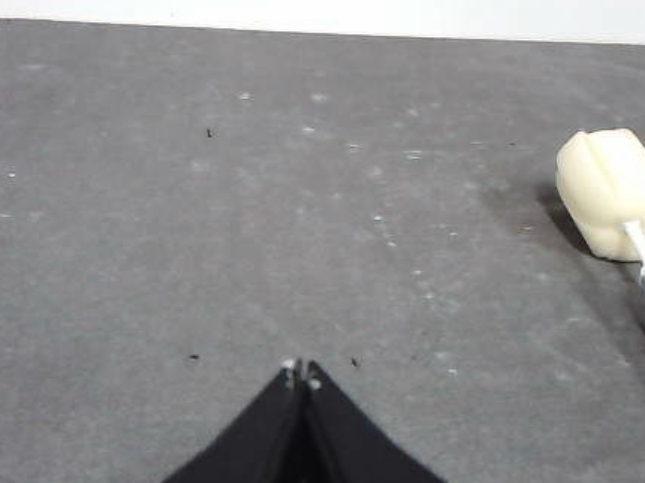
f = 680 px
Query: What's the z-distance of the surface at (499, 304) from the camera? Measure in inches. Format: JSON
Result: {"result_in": 14.1}
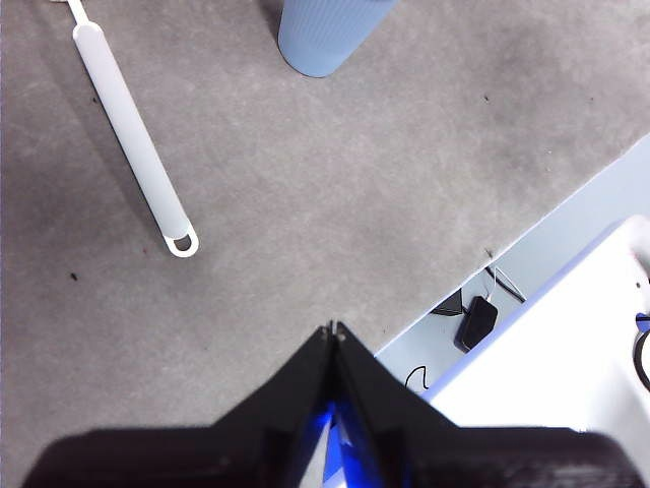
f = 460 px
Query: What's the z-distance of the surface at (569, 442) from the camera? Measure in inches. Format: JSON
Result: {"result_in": 2.2}
